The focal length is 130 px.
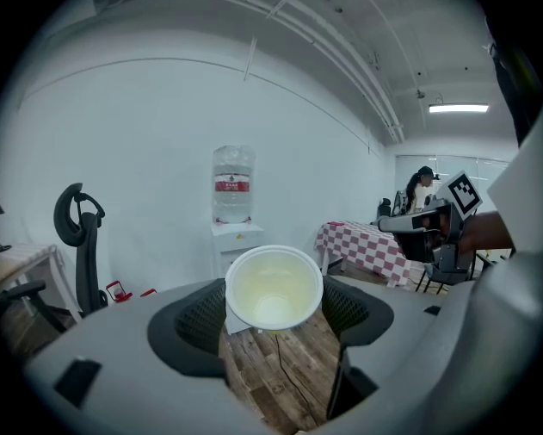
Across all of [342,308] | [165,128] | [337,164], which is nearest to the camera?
[342,308]

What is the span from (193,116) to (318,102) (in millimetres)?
1341

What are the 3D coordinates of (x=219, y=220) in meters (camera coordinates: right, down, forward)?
(-0.298, 0.015, 0.709)

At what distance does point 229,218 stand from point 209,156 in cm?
43.5

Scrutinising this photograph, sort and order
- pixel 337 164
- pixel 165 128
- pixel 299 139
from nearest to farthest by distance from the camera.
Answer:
1. pixel 165 128
2. pixel 299 139
3. pixel 337 164

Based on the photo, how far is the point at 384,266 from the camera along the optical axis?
821 mm

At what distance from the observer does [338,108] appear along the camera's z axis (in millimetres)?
1342

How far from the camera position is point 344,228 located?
1.169 meters

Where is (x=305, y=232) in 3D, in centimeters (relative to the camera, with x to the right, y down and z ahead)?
(35.1, 15.4, 132.8)

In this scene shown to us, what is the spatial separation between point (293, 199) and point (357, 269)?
5.167ft

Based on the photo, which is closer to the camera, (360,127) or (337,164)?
(337,164)

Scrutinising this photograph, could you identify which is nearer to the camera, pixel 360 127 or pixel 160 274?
pixel 160 274

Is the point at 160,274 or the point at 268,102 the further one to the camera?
the point at 268,102

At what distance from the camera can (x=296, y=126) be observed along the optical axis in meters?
1.050

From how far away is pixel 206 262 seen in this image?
0.859 m

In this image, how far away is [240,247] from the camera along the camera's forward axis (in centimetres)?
68.3

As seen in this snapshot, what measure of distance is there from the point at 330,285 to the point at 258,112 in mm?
1171

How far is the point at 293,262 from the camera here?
0.301ft

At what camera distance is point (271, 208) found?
1.071 m

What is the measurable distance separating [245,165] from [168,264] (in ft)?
2.678

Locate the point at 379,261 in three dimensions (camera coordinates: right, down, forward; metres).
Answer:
(0.888, 0.366, 0.863)

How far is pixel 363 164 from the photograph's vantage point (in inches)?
73.71
